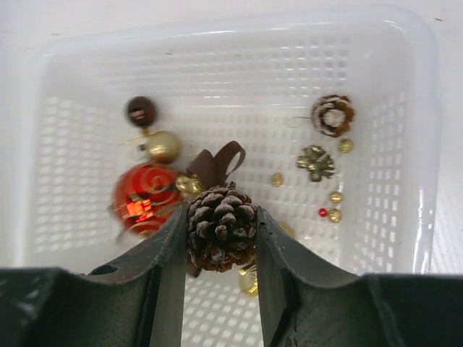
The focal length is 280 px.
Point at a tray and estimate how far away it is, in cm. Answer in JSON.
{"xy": [231, 30], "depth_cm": 20.9}
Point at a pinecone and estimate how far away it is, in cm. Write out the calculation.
Location: (222, 242)
Edges: (222, 186), (222, 272)
Apparent size = 272 - 186 = 86 px
True size: about 4.4 cm
Distance from the camera = focal length * true size / apparent size = 280 * 4.4 / 86 = 14.3 cm
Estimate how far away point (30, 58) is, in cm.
42.5
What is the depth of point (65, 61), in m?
0.278
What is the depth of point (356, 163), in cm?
26.4
